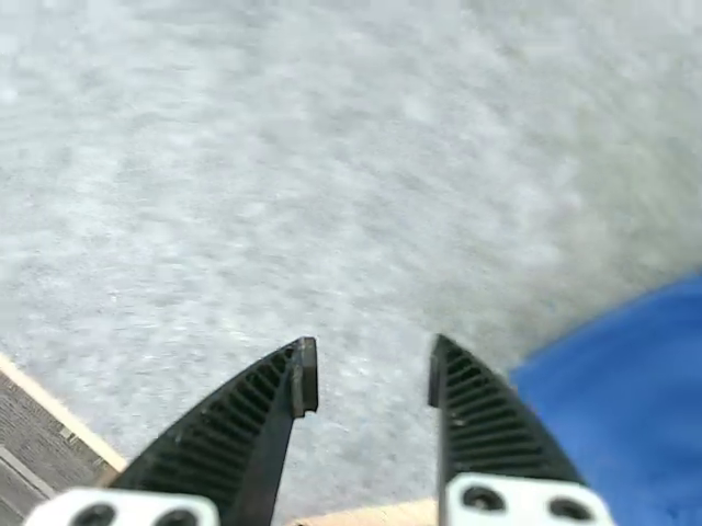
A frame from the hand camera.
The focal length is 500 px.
From where this photo was taken, how far away is pixel (179, 23)? Reply in plain English.
=> I'd estimate 6.8 in.
Now find how far pixel (278, 164) is from pixel (527, 369). Reply in plain English.
=> I get 4.9 in.
What distance separates pixel (179, 23) from pixel (473, 236)? Reply in plain English.
=> That's roughly 5.1 in.
how far away is pixel (488, 334) from pixel (649, 464)
Reply in plain English.
=> They're about 3.4 in apart.
Can you tell if pixel (683, 55) is more than 15 in away from the camera? Reply YES or NO.
=> NO.
please estimate depth for pixel (488, 334)
Reply in plain English.
=> 7.7 in or so.
Tell me how far into the scene pixel (527, 369) sits, measured from the camera. Reply in plain English.
=> Roughly 7.8 in.
Please tell me the depth of pixel (649, 464) as seen from the camera. Reply in plain English.
=> About 8.0 in.
